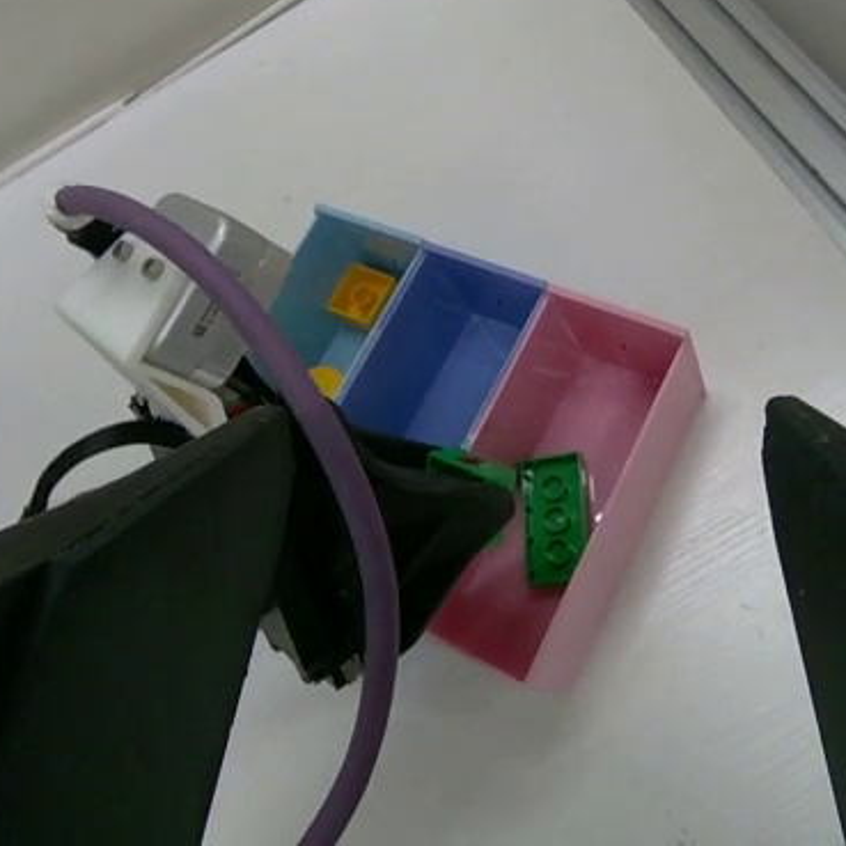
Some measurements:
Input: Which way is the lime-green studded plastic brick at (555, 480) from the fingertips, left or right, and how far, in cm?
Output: right by 0.5
